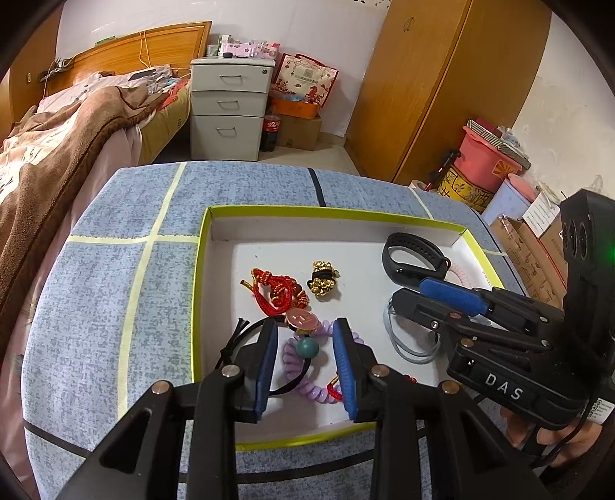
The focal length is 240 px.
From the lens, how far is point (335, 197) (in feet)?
0.816

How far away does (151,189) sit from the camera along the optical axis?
0.199 metres

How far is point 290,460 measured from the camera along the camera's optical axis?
3.79 inches

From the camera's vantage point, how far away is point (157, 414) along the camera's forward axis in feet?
0.165

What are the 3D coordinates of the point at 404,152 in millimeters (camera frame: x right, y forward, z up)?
(446, 896, 497)

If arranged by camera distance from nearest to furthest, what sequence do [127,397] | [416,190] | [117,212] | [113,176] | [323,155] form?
1. [127,397]
2. [117,212]
3. [113,176]
4. [416,190]
5. [323,155]

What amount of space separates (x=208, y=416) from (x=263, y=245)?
0.144 metres

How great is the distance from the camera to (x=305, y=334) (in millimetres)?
134

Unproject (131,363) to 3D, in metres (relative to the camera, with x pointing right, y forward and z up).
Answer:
(-0.104, 0.105, -0.059)

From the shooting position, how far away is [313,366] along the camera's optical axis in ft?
0.442

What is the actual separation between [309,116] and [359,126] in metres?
0.335

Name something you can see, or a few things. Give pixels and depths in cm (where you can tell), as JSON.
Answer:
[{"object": "teal bead", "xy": [308, 347], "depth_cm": 12.5}, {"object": "blue patterned tabletop", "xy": [115, 277], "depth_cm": 13.5}, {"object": "purple coil tie", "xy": [311, 384]}, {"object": "red knotted cord", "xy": [276, 292]}]

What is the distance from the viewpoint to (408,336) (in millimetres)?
162

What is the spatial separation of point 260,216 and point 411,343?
0.149 m

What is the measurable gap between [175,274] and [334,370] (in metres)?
0.126

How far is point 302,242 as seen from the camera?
19.7 cm

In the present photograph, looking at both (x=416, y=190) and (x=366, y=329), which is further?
(x=416, y=190)

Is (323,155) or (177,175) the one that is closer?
(177,175)
